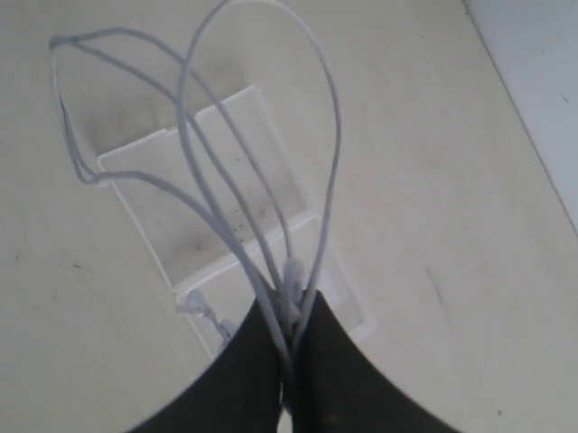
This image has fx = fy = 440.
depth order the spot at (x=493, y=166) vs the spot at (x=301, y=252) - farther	the spot at (x=493, y=166)
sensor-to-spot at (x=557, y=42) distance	307 mm
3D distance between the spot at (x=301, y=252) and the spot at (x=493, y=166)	178 mm
